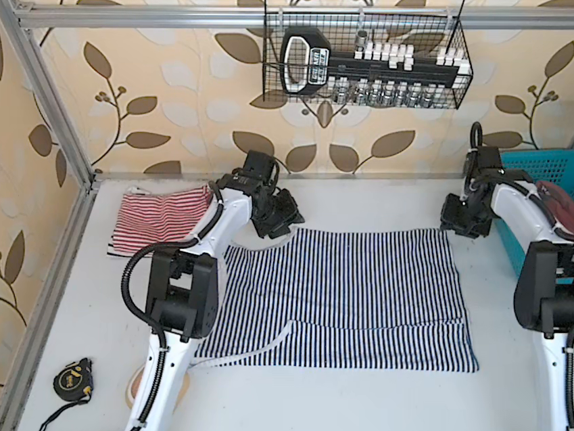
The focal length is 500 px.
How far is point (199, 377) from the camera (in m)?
0.914
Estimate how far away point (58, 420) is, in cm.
86.7
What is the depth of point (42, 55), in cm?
101.5
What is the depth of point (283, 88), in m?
0.892
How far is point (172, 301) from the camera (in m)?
0.719
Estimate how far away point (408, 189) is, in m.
1.190
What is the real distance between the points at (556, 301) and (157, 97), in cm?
86.7
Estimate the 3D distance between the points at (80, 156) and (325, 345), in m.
0.748
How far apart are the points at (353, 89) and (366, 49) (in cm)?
7.6
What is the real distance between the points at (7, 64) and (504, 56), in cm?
97.4
